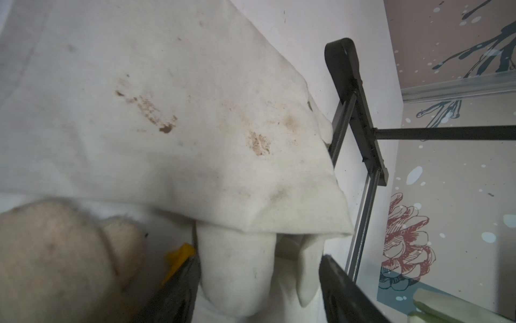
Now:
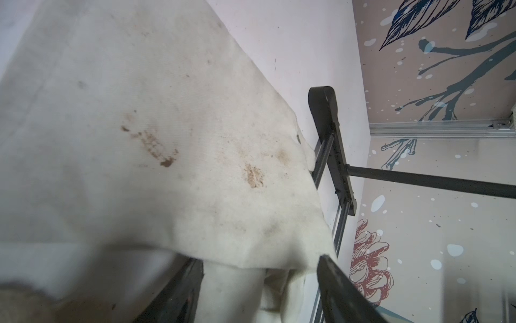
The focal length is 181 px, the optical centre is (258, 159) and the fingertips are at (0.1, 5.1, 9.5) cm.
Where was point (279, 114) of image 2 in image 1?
[286, 80]
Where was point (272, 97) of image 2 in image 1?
[277, 62]
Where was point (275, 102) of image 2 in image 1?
[280, 67]
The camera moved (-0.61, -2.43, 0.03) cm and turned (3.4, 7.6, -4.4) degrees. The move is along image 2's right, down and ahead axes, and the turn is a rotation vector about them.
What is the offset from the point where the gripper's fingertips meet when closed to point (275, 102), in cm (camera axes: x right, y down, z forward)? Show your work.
Same point in image 1: (280, 67)
Lens distortion: small, but non-square pixels can throw off triangulation
Depth ~ 16.0 cm
Right of the camera ~ 1.4 cm
Down from the camera ~ -4.7 cm
From the fingertips = (right, down, depth) - fingertips = (1.4, -4.7, 16.0) - (0.1, 5.1, 9.5) = (1.3, -9.8, 6.5) cm
Would the fingertips close on that exact spot? no
